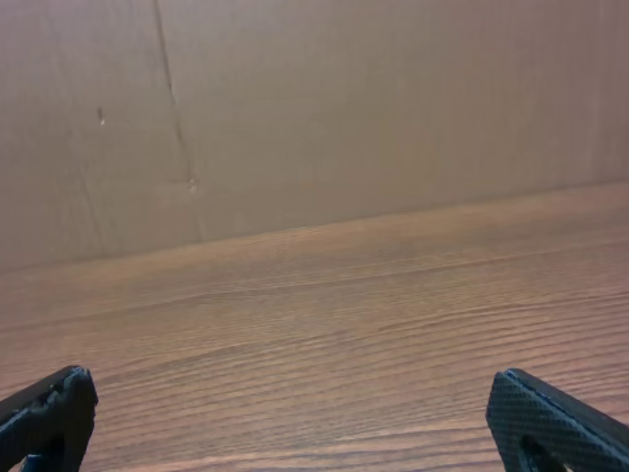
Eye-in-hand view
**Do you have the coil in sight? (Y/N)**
N

